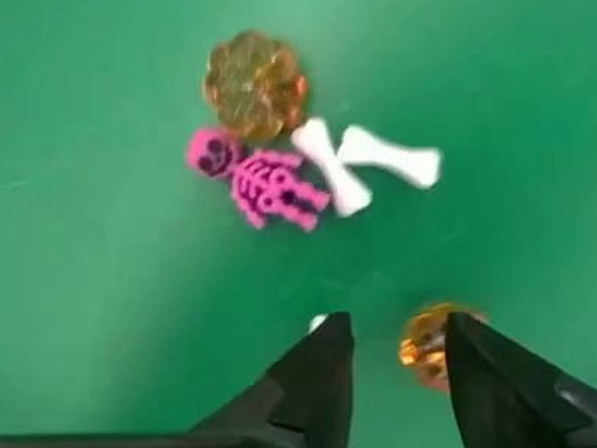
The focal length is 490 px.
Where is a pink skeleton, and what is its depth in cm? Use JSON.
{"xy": [270, 193], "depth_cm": 11.3}
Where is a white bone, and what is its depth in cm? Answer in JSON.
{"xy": [311, 136], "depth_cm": 11.3}
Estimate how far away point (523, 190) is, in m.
0.116
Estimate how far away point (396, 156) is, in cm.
11.5
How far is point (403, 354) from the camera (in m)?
0.124
